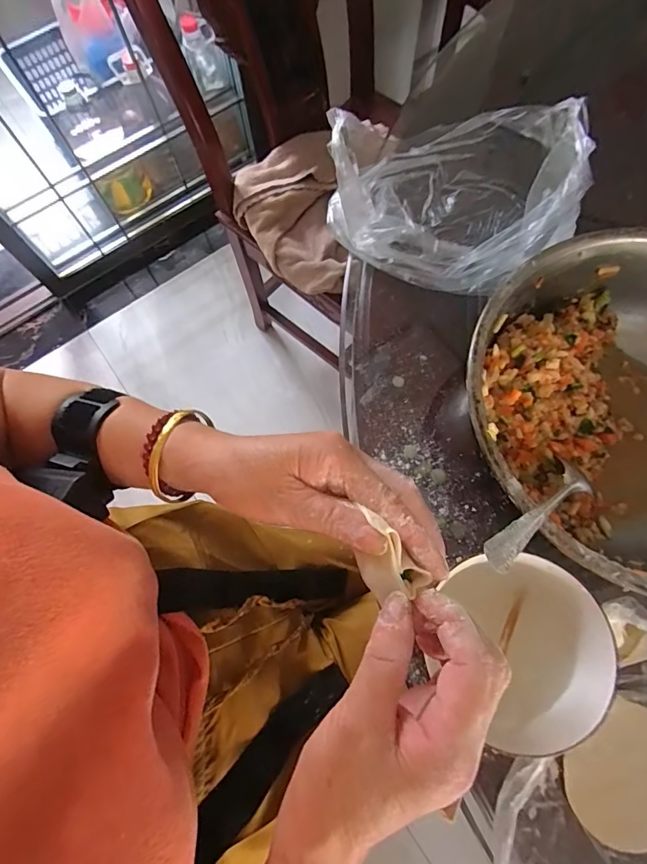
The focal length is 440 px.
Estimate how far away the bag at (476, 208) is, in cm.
38.1
